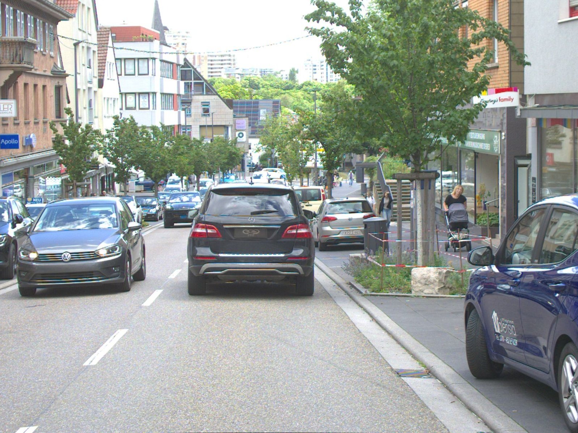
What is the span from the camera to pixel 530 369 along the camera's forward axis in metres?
8.63

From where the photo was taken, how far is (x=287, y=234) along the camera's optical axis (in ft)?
58.1

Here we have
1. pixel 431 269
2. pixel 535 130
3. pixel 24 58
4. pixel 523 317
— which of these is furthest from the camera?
pixel 24 58

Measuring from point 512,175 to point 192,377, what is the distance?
71.0 feet

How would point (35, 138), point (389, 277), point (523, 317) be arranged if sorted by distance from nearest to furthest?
point (523, 317) → point (389, 277) → point (35, 138)

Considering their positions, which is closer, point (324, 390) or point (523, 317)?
point (523, 317)

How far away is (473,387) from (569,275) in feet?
7.05

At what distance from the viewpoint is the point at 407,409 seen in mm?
8817

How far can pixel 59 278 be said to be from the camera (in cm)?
1938

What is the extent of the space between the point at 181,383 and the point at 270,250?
782cm

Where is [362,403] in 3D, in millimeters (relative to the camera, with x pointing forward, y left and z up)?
(9044, -534, -1359)

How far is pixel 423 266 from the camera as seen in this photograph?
21374 mm

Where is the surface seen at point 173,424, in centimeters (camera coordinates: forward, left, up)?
(821, 77, -137)

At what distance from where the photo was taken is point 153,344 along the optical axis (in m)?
12.6

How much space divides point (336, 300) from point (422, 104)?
11.2 feet

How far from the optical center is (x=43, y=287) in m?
20.0

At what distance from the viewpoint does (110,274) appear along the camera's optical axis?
19.5 metres

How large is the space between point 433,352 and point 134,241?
9.24 meters

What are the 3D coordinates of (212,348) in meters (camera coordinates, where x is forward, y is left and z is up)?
(12.34, 0.76, -1.31)

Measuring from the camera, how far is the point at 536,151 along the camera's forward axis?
30.2m

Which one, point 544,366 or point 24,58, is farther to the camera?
point 24,58

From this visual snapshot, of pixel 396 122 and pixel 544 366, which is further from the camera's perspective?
pixel 396 122

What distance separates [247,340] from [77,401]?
13.3ft
